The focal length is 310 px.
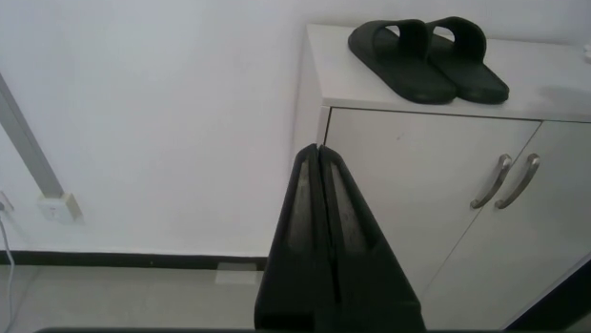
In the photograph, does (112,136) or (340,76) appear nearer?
(340,76)

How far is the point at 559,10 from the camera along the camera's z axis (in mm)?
433

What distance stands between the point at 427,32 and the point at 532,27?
0.26m

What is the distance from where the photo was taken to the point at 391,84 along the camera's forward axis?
26.1cm

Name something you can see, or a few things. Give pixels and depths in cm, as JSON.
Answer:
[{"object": "white two-door cabinet", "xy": [407, 175], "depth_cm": 29.6}]

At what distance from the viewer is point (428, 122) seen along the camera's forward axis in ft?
0.85

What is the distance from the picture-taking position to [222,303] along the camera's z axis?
681 mm

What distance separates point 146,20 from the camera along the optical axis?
39.6 centimetres

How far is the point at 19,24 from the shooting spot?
0.39 metres

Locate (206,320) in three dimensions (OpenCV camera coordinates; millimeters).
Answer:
(-190, 326, 657)

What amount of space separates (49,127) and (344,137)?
48.2cm

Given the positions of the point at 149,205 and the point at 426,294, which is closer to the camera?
the point at 426,294

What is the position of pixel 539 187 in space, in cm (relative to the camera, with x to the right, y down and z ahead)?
(25.3, 2.2, 32.4)

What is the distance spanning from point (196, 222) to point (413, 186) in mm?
462

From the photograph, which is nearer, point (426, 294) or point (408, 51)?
point (408, 51)

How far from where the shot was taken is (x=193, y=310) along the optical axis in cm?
66.6

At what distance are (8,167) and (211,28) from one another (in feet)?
1.44

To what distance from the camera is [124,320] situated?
2.094 ft
